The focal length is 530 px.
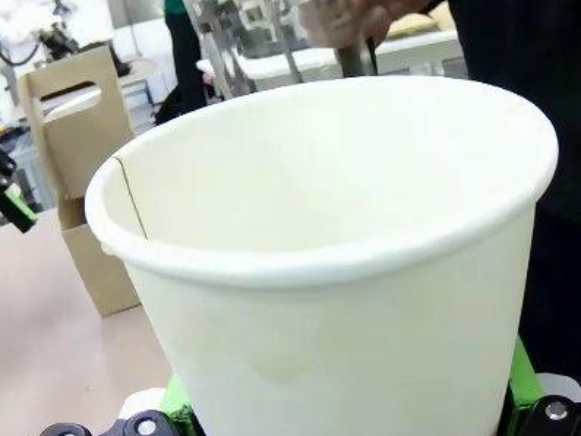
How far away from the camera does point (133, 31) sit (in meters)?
5.732

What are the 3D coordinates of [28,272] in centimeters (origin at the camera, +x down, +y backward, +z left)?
(6.7, -58.2, 31.2)

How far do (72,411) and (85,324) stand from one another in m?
0.118

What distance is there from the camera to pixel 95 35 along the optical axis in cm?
561.5

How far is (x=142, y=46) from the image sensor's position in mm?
5819

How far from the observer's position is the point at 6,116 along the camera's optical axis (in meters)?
2.508

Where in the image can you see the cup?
(334,293)

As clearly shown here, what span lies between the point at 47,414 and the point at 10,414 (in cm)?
3.6

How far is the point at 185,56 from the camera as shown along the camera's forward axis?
14.625ft

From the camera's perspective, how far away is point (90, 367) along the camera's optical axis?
40.2 cm

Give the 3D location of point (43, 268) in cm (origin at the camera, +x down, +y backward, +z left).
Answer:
(6.1, -58.2, 29.2)

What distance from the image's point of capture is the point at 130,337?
0.431 metres

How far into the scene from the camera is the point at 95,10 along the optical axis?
5.528 meters

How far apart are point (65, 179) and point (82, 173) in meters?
0.019
